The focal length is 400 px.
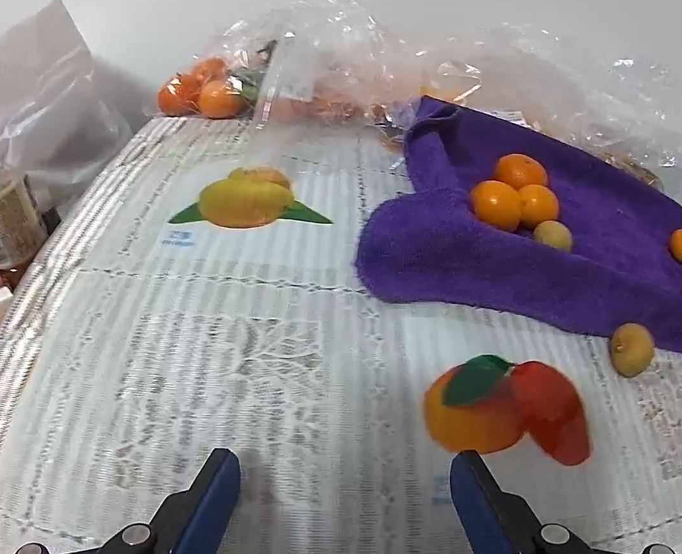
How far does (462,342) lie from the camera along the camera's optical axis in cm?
16.8

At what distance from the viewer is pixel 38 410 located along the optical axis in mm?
114

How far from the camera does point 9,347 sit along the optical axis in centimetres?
13.1

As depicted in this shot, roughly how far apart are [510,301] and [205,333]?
14.3 centimetres

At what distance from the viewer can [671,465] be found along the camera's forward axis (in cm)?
13.1

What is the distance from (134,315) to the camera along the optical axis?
154 mm

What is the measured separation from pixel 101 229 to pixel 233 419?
142 millimetres

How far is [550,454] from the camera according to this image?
0.431 feet

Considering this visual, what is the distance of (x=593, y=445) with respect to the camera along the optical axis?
0.14 metres

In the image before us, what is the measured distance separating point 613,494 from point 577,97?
405 mm

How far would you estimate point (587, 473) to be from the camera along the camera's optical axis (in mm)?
126

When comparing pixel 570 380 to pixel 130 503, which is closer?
pixel 130 503

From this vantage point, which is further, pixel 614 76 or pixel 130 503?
pixel 614 76

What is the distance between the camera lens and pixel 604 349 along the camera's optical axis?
18.2 cm

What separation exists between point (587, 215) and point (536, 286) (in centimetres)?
17.1

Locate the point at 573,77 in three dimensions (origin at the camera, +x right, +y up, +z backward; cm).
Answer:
(25.3, 24.0, -34.7)

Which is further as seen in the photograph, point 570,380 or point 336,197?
point 336,197

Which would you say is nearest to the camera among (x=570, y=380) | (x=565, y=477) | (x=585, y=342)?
(x=565, y=477)

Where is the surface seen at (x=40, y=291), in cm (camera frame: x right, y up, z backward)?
(-15.2, 0.1, -15.8)

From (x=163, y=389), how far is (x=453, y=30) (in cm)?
42.2

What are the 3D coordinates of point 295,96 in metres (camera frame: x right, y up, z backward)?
(-0.036, 0.148, -0.296)

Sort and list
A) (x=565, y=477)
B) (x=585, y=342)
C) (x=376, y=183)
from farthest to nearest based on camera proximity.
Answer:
1. (x=376, y=183)
2. (x=585, y=342)
3. (x=565, y=477)

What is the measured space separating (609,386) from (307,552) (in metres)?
0.17
